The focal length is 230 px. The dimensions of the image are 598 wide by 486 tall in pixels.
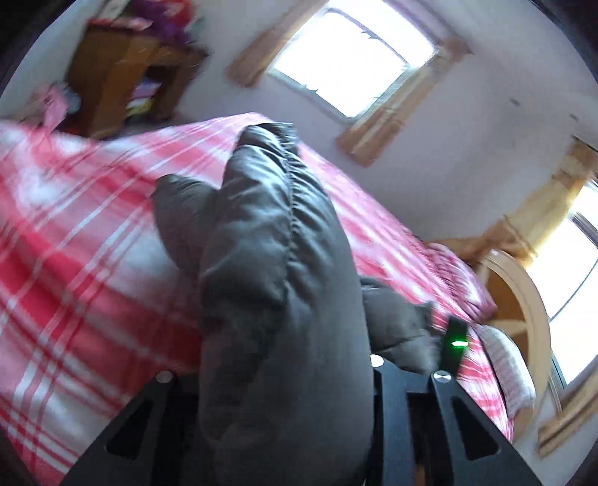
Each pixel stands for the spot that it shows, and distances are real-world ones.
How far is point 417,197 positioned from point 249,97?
1.929 metres

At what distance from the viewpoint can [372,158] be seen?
1926 mm

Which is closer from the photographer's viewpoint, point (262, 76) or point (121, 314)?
point (121, 314)

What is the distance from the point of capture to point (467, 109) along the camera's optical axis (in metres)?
1.526

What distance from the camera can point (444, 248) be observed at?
4.527 feet

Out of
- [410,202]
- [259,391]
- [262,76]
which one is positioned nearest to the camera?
[259,391]

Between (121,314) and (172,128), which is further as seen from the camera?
(172,128)

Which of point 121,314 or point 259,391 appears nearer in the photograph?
point 259,391

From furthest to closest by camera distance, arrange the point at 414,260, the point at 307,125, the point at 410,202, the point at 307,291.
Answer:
the point at 410,202 → the point at 307,125 → the point at 414,260 → the point at 307,291

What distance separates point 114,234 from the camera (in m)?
0.167

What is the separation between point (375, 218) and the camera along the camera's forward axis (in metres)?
1.029

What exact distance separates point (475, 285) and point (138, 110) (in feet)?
8.989

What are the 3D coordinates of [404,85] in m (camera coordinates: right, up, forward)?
(0.934, 1.555, 1.490)

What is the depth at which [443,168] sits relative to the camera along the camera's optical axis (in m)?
1.935

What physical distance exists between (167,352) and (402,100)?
2.280 metres

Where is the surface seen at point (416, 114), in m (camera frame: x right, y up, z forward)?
(1.088, 1.352, 1.683)

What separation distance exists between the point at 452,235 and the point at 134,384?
241.8 centimetres

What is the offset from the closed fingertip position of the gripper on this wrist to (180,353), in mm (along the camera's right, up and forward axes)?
(-92, -38, 17)

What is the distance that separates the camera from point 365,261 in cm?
54.3

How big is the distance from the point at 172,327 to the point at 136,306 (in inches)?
1.36

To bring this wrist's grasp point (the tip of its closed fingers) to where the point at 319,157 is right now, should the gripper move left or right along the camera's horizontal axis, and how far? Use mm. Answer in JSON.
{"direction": "right", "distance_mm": 109}

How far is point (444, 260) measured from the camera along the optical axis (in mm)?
1291

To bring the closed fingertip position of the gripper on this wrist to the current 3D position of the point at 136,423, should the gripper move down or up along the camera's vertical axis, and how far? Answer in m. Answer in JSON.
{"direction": "down", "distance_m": 0.019}

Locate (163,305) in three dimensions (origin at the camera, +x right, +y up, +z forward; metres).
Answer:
(-0.114, -0.040, 0.164)

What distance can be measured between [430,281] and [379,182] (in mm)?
1450

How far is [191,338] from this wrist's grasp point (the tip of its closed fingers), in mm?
99

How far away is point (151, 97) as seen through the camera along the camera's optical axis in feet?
3.995
